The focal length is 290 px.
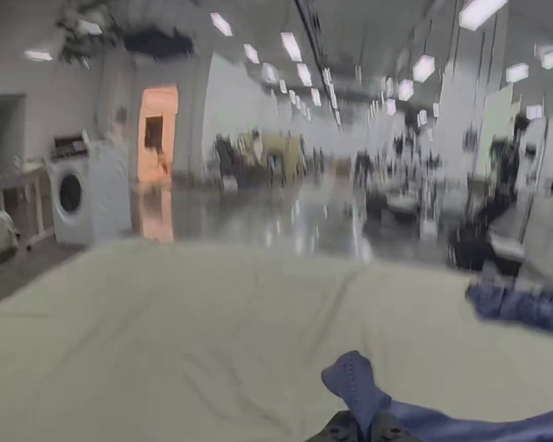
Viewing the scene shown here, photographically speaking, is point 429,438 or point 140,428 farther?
point 140,428

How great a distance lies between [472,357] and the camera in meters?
0.395

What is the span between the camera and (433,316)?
552 mm

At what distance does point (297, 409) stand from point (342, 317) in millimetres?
265

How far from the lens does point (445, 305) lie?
2.016ft

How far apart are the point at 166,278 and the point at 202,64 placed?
7.052 meters

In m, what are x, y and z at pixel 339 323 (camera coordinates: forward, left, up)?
(0.524, -0.116, -0.195)

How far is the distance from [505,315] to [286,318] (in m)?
0.512

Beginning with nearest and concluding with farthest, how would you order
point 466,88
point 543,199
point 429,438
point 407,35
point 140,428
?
point 429,438, point 140,428, point 543,199, point 466,88, point 407,35

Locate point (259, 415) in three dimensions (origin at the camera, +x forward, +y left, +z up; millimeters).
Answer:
(301, 33, -227)

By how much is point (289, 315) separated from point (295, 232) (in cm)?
277.5

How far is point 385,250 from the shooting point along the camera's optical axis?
2846mm

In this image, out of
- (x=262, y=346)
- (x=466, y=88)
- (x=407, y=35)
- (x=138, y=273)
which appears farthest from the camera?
(x=407, y=35)

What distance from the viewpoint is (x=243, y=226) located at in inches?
139.33

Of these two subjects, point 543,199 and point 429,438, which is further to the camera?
point 543,199

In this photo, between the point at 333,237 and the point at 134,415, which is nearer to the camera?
the point at 134,415

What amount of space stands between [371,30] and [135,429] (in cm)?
787.0

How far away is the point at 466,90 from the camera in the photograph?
495.7 centimetres

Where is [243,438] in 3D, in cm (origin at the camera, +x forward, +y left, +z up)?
(26.7, 5.3, -23.3)

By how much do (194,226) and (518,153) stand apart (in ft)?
11.104

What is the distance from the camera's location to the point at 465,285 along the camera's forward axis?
0.751 meters

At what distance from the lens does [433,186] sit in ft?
12.303

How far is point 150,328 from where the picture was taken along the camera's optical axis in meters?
0.488
